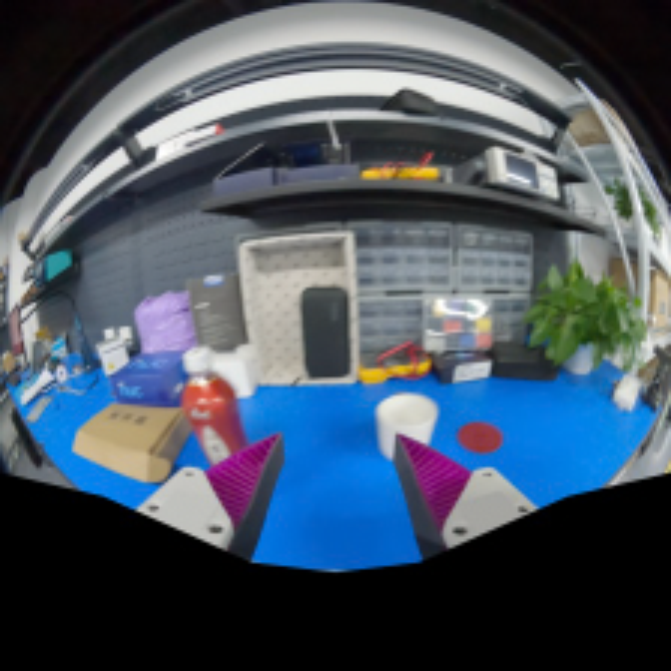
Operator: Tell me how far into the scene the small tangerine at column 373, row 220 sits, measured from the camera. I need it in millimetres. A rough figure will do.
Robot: Small tangerine not visible
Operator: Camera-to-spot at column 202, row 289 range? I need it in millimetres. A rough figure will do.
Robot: Approximately 592 mm
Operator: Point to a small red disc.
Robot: column 483, row 438
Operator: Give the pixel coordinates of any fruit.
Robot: Not in the image
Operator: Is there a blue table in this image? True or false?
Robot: True
